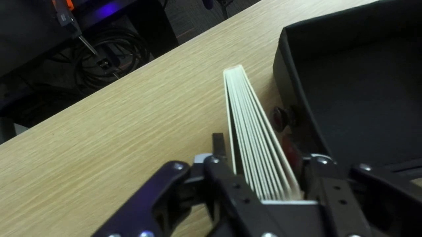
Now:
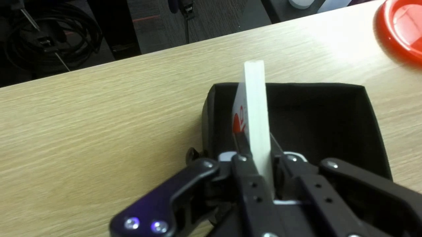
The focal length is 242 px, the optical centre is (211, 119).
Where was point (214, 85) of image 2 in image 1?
[284, 28]
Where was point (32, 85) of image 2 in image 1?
[102, 93]
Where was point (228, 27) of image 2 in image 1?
hidden
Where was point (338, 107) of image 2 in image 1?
out of view
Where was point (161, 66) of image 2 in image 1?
[215, 42]
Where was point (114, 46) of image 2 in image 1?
hidden
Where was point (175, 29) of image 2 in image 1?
hidden
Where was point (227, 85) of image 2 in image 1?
[300, 25]
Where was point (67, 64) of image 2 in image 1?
hidden
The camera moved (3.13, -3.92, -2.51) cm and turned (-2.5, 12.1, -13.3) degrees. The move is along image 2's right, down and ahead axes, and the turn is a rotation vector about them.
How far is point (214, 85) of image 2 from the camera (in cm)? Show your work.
Match in image 1: (284, 28)
Lens distortion: small
Without the rotation = (284, 28) rotated by (2.5, -12.1, 13.3) degrees = (251, 33)
Disparity in y = 33 - 85 = -52 px
Pixels from centre = 33 - 119 = -86 px
Depth = (focal length · move down - pixels from centre · move ahead) / disparity = (242 · (-3.92) - (-86) · (-2.51)) / (-52) = (-948.64 - 215.86) / (-52) = -1164.5 / (-52) = 22.4 cm
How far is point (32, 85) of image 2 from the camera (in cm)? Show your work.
Match in image 1: (102, 93)
Lens distortion: small
Without the rotation = (102, 93) rotated by (2.5, -12.1, 13.3) degrees = (44, 44)
Disparity in y = 44 - 85 = -41 px
Pixels from centre = 44 - 119 = -75 px
Depth = (focal length · move down - pixels from centre · move ahead) / disparity = (242 · (-3.92) - (-75) · (-2.51)) / (-41) = (-948.64 - 188.25) / (-41) = -1136.89 / (-41) = 27.7 cm
